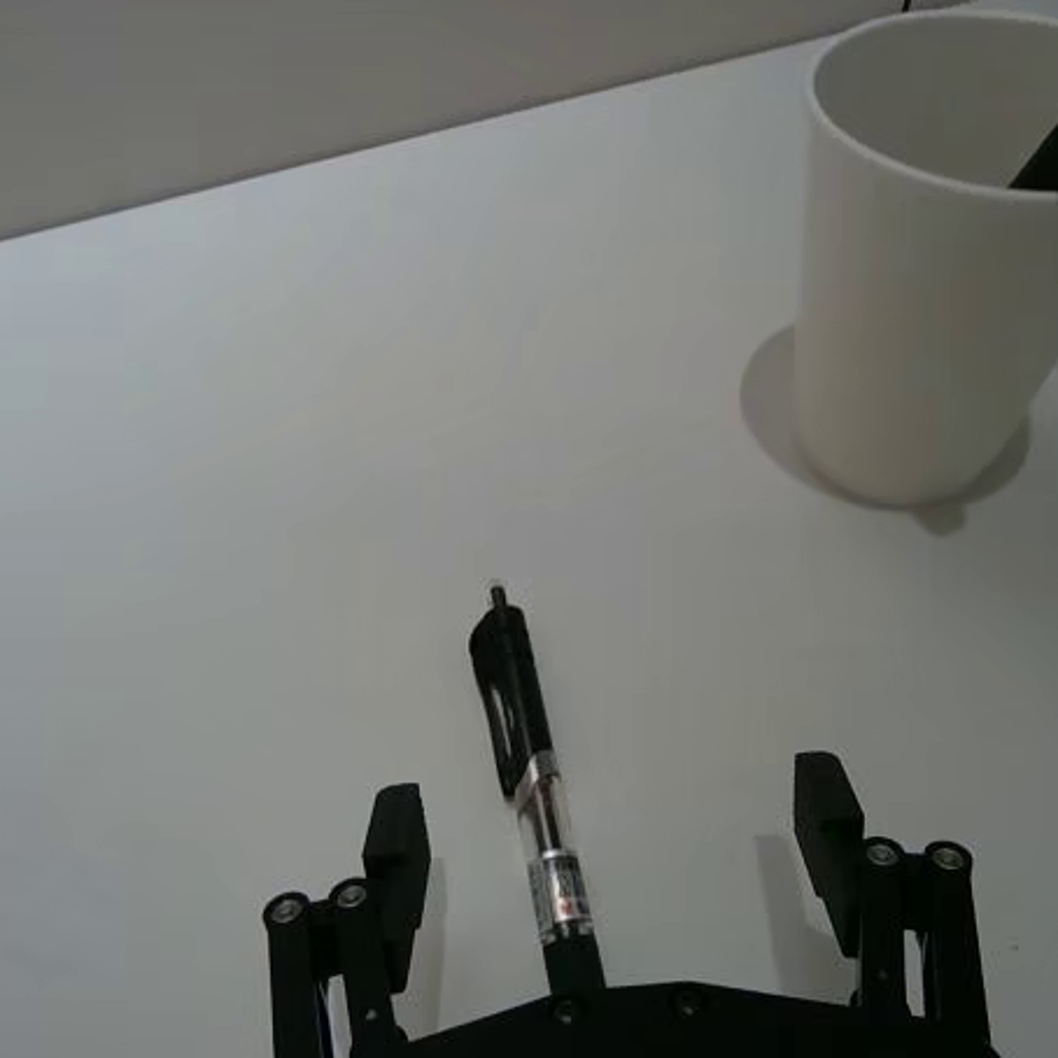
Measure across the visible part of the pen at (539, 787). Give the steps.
Real span ≈ 1.5 cm
Edge pixels: (504, 796), (561, 783)
Span in pixels = √((561 − 504)² + (796 − 783)²) = 58 px
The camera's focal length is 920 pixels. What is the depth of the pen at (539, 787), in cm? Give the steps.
Depth = focal length × real span ÷ span in pixels = 920 × 1.5 ÷ 58 = 23.8 cm
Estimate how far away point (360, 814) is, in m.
0.219
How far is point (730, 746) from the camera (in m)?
0.234
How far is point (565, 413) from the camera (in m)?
0.303
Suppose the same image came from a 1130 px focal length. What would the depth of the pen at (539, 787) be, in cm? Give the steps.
Depth = focal length × real span ÷ span in pixels = 1130 × 1.5 ÷ 58 = 29.2 cm
